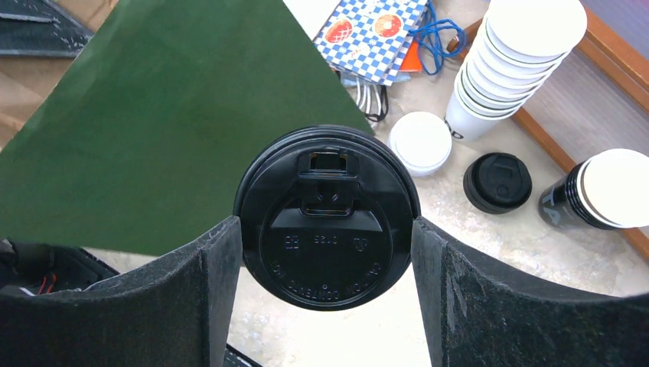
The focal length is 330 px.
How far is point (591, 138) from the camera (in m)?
0.51
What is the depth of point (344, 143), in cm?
14.2
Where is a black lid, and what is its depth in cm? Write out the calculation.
Position in the image: (497, 176)
Opposite edges: (467, 196), (527, 169)
Span in the image = √((527 - 467)² + (196 - 169)²) = 66 px
Physical span ≈ 8.9 cm
Depth = focal length × physical span / span in the image = 330 × 8.9 / 66 = 44.5 cm
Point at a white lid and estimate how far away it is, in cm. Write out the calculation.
Position in the image: (616, 172)
Opposite edges: (616, 149), (616, 222)
Span in the image = 222 - 149 = 73 px
Physical span ≈ 8.4 cm
Depth = focal length × physical span / span in the image = 330 × 8.4 / 73 = 38.0 cm
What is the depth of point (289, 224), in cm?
14.5
